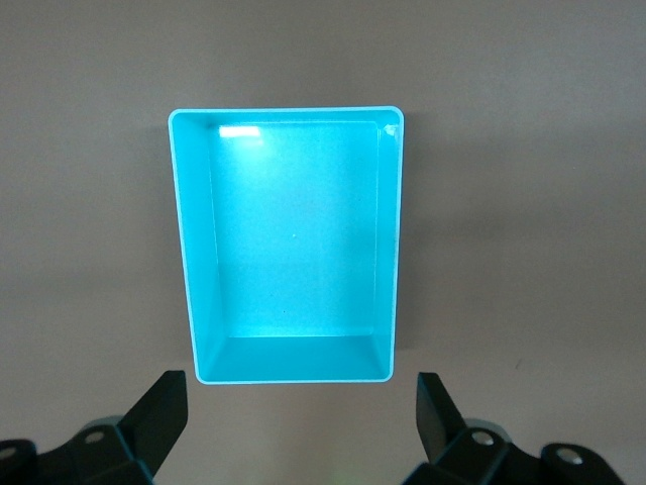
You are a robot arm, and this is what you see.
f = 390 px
The depth of the blue container near (x=187, y=254) is 44.1 centimetres.
The image puts pixel (x=293, y=285) at a depth of 55.5 centimetres.
Pixel (x=483, y=392) lies at a distance from the blue container near (x=187, y=254) of about 48.8 centimetres.
